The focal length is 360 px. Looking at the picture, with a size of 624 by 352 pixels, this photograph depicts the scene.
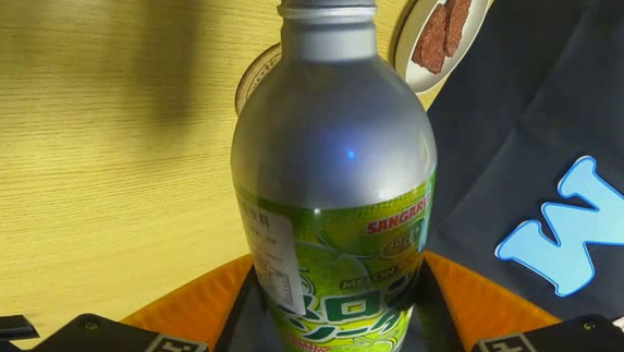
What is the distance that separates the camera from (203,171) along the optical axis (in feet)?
1.150

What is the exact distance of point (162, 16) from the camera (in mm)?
201

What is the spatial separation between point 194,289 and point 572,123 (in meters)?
0.719

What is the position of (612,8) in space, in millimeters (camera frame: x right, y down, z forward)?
(579, -340, 425)

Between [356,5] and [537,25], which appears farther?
[537,25]

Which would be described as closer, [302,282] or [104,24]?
[302,282]

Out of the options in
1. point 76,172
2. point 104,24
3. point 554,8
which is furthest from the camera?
point 554,8

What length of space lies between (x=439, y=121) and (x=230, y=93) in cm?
55.2

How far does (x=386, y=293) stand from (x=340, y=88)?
0.078 meters

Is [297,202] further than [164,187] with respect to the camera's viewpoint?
No

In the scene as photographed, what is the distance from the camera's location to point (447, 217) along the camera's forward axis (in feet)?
2.559

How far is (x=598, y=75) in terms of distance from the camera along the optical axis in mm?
496

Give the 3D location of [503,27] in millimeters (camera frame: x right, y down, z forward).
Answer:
(382, -327, 577)

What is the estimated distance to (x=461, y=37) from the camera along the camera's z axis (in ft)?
1.549

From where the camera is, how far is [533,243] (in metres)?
0.678

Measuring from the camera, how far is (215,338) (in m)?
0.095

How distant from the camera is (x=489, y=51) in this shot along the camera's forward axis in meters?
0.611

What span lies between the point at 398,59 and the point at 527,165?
0.439 metres

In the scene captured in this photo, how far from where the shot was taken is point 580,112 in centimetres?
54.2

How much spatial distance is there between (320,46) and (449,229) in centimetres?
79.0

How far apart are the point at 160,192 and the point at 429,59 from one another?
39.0cm

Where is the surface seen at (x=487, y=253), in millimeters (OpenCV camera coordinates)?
(398, 223, 748)

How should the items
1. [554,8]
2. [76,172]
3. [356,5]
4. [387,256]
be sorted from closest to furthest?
[356,5], [387,256], [76,172], [554,8]
